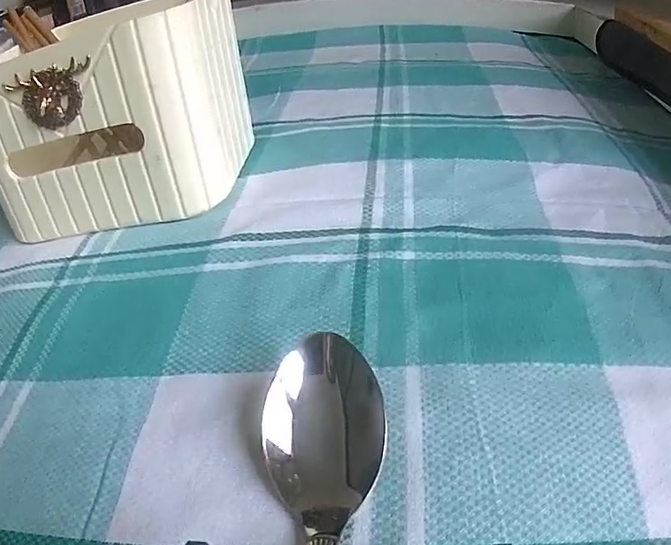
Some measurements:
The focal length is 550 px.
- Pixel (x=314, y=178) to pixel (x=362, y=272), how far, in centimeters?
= 10.6
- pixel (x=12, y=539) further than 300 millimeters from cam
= No
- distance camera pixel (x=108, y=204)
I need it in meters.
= 0.308
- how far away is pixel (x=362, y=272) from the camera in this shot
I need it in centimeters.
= 25.3
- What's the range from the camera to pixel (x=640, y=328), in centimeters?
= 20.8
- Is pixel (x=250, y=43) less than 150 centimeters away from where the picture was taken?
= Yes
